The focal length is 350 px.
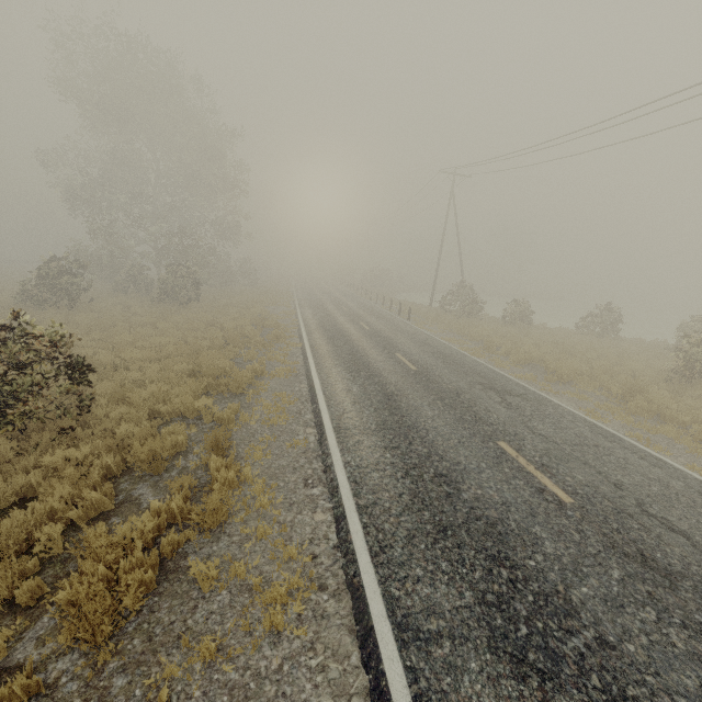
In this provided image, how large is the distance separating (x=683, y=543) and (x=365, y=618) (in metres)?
4.81

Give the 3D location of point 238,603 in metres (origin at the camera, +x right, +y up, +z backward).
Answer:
(-1.28, -2.89, -4.01)

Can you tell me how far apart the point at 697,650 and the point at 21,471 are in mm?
9422

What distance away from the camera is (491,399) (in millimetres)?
10227

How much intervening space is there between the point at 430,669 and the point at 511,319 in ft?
82.1

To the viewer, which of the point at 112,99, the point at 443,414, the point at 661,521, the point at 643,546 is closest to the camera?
the point at 643,546

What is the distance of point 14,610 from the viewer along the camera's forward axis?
12.7ft

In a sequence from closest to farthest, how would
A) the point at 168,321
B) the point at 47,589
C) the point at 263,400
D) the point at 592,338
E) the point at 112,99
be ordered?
the point at 47,589 → the point at 263,400 → the point at 168,321 → the point at 592,338 → the point at 112,99

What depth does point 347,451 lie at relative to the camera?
706 centimetres

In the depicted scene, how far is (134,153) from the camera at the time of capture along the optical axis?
85.0 feet

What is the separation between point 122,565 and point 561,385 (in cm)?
1369

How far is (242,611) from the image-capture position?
3889 millimetres

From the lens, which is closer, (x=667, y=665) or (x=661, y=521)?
(x=667, y=665)

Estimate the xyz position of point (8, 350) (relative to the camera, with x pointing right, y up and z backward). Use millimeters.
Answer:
(-5936, 9, -6078)

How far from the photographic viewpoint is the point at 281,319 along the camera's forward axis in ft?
72.8

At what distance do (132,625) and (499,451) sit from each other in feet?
21.4

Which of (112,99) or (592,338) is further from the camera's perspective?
(112,99)

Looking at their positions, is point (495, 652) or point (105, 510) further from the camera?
point (105, 510)

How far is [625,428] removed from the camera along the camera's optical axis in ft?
31.6

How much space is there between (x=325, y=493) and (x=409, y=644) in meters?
2.69
